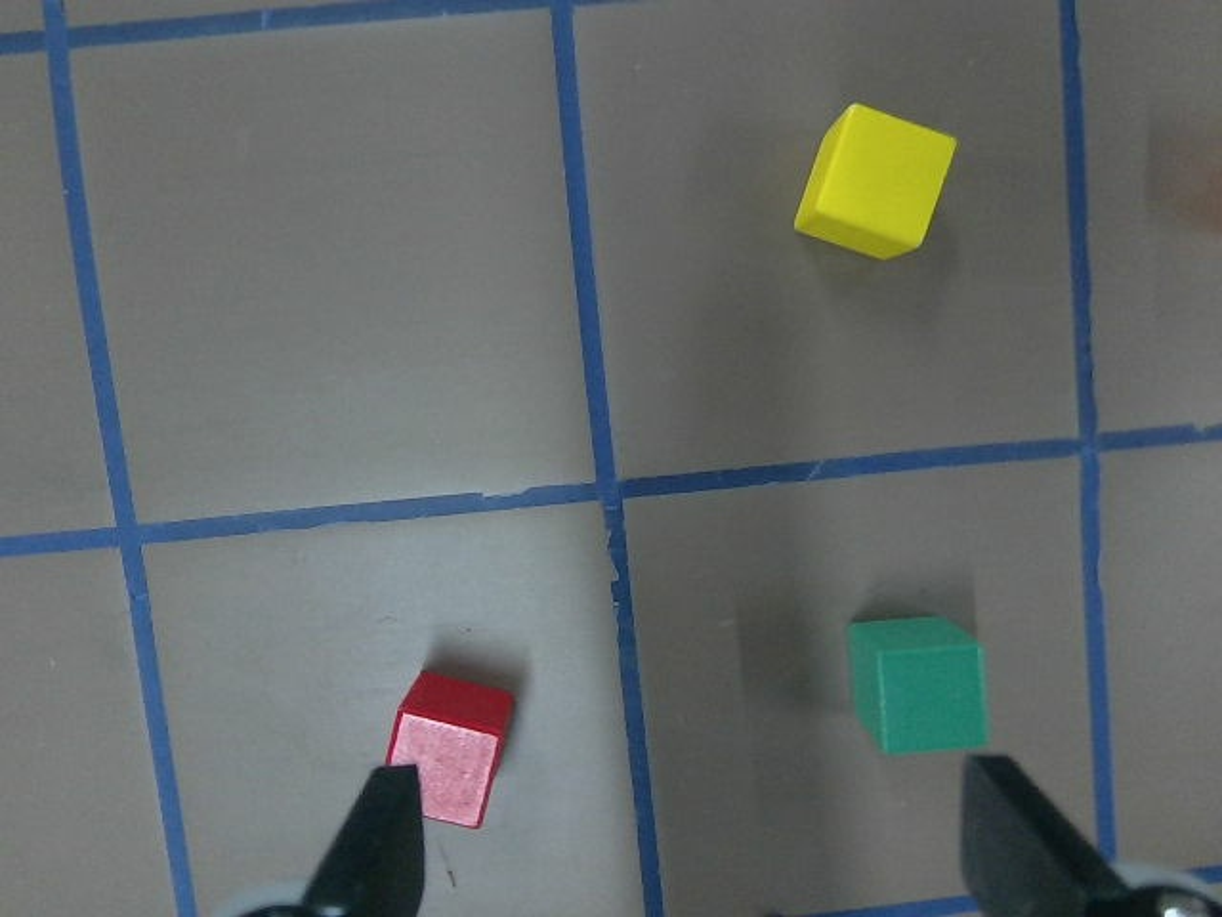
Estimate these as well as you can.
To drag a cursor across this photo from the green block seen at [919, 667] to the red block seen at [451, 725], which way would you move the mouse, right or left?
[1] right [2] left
[2]
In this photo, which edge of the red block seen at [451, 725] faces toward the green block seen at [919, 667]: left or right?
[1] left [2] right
[2]
